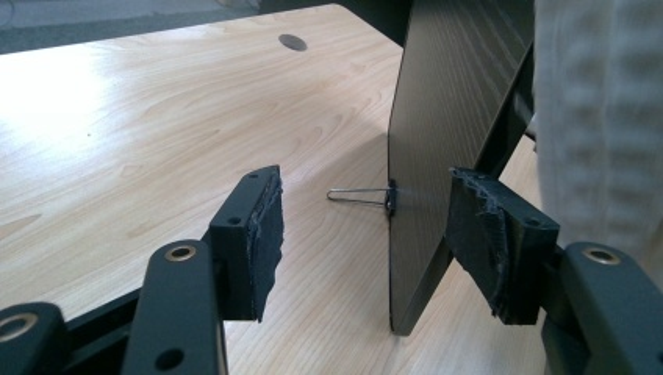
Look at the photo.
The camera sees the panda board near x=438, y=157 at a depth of 22.4 cm.
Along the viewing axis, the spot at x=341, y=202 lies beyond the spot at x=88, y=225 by 11.1 cm.
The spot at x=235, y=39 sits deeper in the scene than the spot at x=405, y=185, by 18.9 cm.
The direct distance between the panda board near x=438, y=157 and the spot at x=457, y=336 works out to 19.3 cm.
